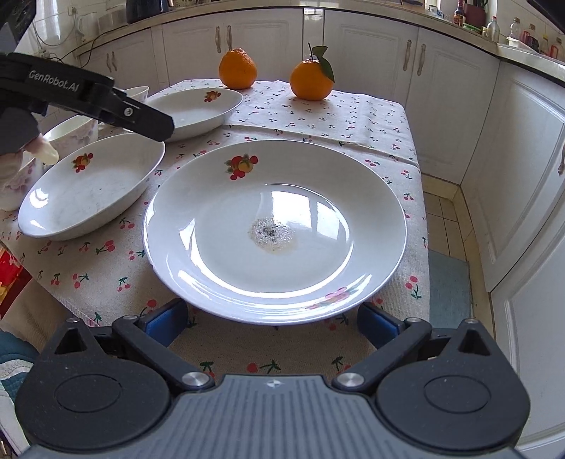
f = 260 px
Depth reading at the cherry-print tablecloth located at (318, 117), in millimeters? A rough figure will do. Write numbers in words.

three hundred seventy-eight millimetres

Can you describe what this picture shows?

Black gripper fingers are at a white plate with a small floral design, on a table with other dishes and two orange fruits, with white kitchen cabinets behind.

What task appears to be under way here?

A gripper seems to be handling or about to pick up a white plate on a kitchen table.

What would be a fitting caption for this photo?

A gripper reaches toward a white plate on a cherry-print tablecloth in a kitchen.

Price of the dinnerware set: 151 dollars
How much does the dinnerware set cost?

151 dollars

